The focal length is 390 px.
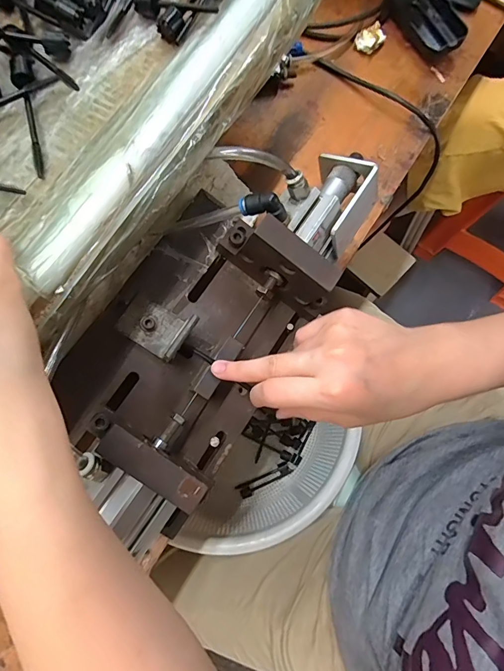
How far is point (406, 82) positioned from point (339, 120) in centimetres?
10.2

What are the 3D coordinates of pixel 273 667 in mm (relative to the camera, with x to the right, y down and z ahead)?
(23, 367, 432)

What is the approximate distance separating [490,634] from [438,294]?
1.007m

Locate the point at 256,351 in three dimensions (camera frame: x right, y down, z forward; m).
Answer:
(0.004, 0.013, 0.334)

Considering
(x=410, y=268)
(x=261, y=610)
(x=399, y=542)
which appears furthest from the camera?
(x=410, y=268)

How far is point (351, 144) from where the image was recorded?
439mm

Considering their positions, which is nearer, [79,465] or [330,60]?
[79,465]

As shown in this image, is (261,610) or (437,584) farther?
(261,610)

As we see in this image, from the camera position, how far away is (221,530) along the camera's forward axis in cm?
50.4

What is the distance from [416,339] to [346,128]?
12.08 inches

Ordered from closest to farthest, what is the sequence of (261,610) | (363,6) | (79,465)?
(79,465)
(261,610)
(363,6)

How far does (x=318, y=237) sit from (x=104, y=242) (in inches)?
6.15

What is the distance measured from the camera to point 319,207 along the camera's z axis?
30.4 cm

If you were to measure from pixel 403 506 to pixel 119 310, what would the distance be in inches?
12.01

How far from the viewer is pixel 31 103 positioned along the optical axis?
0.264m

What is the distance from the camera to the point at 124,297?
1.023 ft

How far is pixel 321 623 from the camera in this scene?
41.8 centimetres

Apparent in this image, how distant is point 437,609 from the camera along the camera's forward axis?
0.221 m

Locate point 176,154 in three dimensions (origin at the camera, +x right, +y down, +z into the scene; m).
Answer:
(-0.049, -0.118, 0.255)

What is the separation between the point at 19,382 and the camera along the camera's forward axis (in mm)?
158

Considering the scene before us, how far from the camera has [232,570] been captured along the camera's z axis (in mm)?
481

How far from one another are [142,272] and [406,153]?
323 mm

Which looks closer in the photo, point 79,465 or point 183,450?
point 79,465
